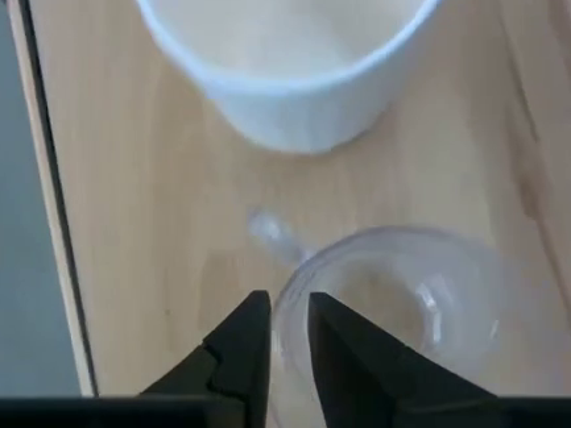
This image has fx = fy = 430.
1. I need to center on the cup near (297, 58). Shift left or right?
right
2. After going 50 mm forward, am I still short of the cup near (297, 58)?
yes
